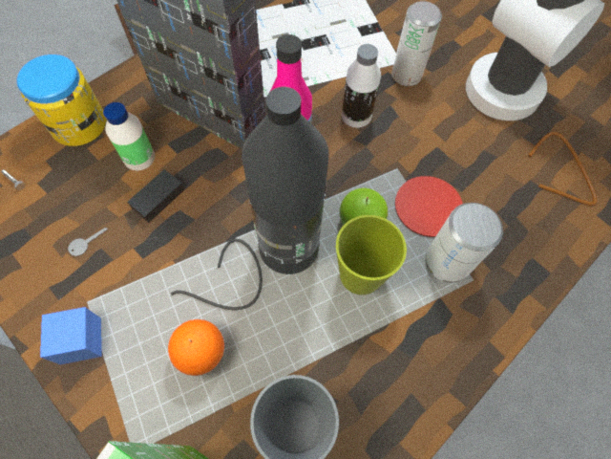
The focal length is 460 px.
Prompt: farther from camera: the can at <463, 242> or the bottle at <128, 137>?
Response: the bottle

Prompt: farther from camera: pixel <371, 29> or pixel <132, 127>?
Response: pixel <371, 29>

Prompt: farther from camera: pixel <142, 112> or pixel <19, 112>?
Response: pixel <19, 112>

